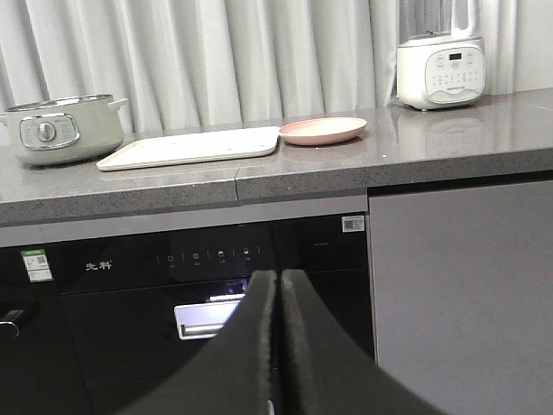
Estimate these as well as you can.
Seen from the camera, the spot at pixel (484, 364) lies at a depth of 35.5 inches.
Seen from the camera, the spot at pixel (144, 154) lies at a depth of 40.4 inches.
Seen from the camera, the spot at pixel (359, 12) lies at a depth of 49.5 inches.
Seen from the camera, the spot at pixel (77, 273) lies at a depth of 33.9 inches.
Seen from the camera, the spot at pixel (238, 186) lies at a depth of 30.5 inches.
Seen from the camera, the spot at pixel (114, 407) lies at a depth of 38.2 inches.
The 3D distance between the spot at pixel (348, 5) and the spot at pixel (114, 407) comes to 46.2 inches.
